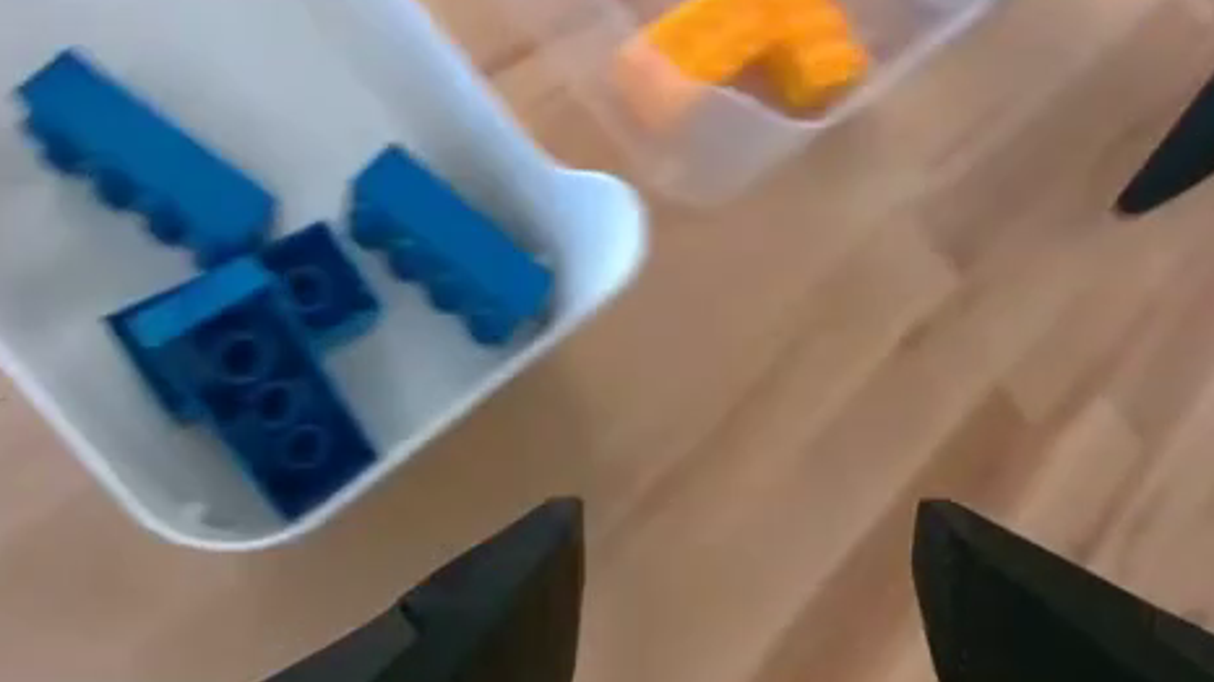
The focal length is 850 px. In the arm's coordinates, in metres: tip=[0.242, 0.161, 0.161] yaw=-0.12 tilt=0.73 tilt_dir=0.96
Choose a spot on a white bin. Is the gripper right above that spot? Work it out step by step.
White bin: pixel (254, 19)
Spot straight below the gripper: (503, 598)
Gap right in the picture ≈ -0.093 m
Gap up in the picture ≈ 0.180 m
Picture right, in the arm's axes = (cos(yaw), sin(yaw)) = (cos(-0.12), sin(-0.12)) = (0.993, -0.120)
Picture up, in the arm's axes = (-sin(yaw), cos(yaw)) = (0.120, 0.993)
Move = gap right · picture right + gap up · picture up = -0.093 · (0.993, -0.120) + 0.180 · (0.120, 0.993) = (-0.071, 0.190) m
Target = tip + move = (0.242, 0.161) + (-0.071, 0.190) = (0.171, 0.351) m
Distance to move = √((-0.071)² + 0.190²) = 0.203 m
Lined up (within 0.02 m)? 0.203 ≥ 0.02, so no
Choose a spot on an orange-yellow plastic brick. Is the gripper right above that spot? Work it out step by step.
Orange-yellow plastic brick: pixel (816, 53)
Spot straight below the gripper: (503, 598)
Gap right in the picture ≈ 0.105 m
Gap up in the picture ≈ 0.212 m
Picture right, in the arm's axes = (cos(yaw), sin(yaw)) = (cos(-0.12), sin(-0.12)) = (0.993, -0.120)
Picture up, in the arm's axes = (-sin(yaw), cos(yaw)) = (0.120, 0.993)
Move = gap right · picture right + gap up · picture up = 0.105 · (0.993, -0.120) + 0.212 · (0.120, 0.993) = (0.130, 0.198) m
Target = tip + move = (0.242, 0.161) + (0.130, 0.198) = (0.372, 0.359) m
Distance to move = √(0.130² + 0.198²) = 0.237 m
Lined up (within 0.02 m)? 0.237 ≥ 0.02, so no
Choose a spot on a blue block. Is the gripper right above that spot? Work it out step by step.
Blue block: pixel (110, 141)
Spot straight below the gripper: (503, 598)
Gap right in the picture ≈ -0.117 m
Gap up in the picture ≈ 0.113 m
Picture right, in the arm's axes = (cos(yaw), sin(yaw)) = (cos(-0.12), sin(-0.12)) = (0.993, -0.120)
Picture up, in the arm's axes = (-sin(yaw), cos(yaw)) = (0.120, 0.993)
Move = gap right · picture right + gap up · picture up = -0.117 · (0.993, -0.120) + 0.113 · (0.120, 0.993) = (-0.103, 0.126) m
Target = tip + move = (0.242, 0.161) + (-0.103, 0.126) = (0.139, 0.287) m
Distance to move = √((-0.103)² + 0.126²) = 0.163 m
Lined up (within 0.02 m)? 0.163 ≥ 0.02, so no
